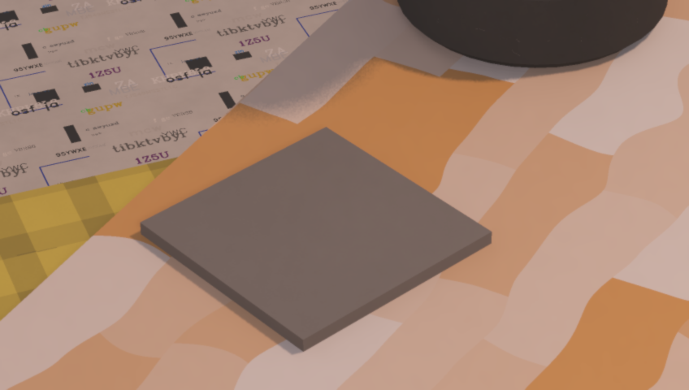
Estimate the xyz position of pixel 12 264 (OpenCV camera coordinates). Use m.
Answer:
(-0.108, 0.023, 0.781)

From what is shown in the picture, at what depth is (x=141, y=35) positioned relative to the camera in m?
2.43

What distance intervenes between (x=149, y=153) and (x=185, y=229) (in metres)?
1.49

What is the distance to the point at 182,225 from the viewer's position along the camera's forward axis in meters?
0.79

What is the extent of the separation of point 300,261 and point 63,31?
5.589 feet

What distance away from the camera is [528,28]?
854mm

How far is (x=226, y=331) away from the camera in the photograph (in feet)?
2.46

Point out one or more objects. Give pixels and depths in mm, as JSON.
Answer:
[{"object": "tile", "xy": [315, 236], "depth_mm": 780}]

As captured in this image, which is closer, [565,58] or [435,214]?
[435,214]

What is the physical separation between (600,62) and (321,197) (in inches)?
5.30

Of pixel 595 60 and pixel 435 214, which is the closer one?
pixel 435 214

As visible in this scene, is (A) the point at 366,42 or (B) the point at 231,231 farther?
(A) the point at 366,42

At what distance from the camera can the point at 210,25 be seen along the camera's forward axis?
8.029 ft

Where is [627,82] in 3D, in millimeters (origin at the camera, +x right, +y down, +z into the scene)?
(102, -41, 861)

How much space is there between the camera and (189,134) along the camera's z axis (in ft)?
7.51

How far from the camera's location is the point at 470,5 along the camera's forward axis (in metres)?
0.86

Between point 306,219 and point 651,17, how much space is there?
0.17 metres

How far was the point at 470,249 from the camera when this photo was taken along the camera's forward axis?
0.78 meters
